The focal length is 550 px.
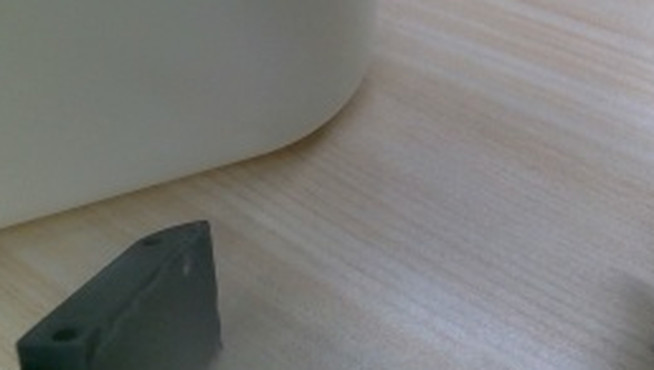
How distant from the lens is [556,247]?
10.5 cm

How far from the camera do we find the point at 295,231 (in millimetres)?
114

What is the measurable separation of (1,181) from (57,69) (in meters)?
0.029

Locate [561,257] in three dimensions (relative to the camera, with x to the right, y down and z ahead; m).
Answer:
(0.047, 0.014, 0.104)

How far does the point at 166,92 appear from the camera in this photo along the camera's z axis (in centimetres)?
9.4

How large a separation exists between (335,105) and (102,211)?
54mm

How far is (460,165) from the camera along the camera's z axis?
117mm

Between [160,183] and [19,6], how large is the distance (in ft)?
0.180

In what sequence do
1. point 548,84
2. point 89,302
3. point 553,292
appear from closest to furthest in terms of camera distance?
1. point 89,302
2. point 553,292
3. point 548,84

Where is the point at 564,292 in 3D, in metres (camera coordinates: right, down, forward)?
(0.046, 0.021, 0.100)

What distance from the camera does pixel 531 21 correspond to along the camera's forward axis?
0.451 ft

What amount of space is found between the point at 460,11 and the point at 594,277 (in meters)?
0.077

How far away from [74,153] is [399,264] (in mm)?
61

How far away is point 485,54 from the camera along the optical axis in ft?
0.437

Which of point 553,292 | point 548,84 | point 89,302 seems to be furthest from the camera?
point 548,84

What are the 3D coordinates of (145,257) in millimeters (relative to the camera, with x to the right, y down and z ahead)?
(-25, 10, 80)

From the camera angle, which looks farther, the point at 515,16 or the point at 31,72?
the point at 515,16

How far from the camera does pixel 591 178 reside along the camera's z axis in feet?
0.368

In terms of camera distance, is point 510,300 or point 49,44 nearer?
point 49,44

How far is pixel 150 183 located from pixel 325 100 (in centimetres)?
3.9

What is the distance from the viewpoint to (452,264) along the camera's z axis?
10.6 centimetres

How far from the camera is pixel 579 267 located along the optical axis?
102mm
